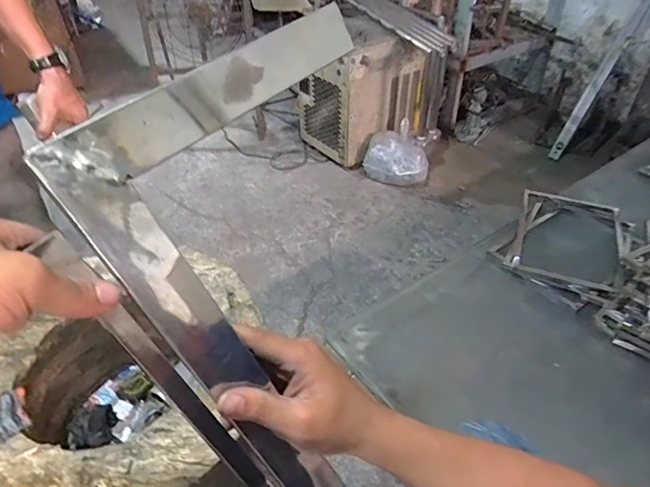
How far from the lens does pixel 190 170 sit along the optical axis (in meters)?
1.901

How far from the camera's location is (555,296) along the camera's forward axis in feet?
3.417

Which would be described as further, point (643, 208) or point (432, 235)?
point (432, 235)

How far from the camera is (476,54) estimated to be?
6.649 feet

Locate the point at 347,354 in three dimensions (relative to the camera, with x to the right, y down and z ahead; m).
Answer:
(0.048, 0.240, 0.952)

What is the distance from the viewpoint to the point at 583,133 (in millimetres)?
2063

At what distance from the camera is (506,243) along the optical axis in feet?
3.749

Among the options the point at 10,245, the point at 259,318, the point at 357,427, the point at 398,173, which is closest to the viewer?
the point at 10,245

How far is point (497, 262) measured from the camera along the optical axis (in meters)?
1.131

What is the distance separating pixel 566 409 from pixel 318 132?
55.14 inches

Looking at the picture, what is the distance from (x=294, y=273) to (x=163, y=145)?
0.599 meters

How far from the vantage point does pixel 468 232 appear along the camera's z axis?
159.4 cm

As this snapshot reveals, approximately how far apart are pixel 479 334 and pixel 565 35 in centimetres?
154.4

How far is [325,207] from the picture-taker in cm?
170.1

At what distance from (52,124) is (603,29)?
194.0 centimetres

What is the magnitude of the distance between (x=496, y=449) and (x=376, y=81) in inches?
59.77

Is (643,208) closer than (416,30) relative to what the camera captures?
Yes

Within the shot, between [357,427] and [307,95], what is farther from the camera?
[307,95]

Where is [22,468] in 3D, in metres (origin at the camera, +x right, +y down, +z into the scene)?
(-0.420, 0.312, 0.609)

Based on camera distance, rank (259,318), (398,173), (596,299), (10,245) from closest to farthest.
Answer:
1. (10,245)
2. (259,318)
3. (596,299)
4. (398,173)

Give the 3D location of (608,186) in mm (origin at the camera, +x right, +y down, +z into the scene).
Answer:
(890, -179, 1380)

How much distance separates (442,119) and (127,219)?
192.7 centimetres

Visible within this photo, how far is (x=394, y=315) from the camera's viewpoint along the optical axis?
3.372 ft
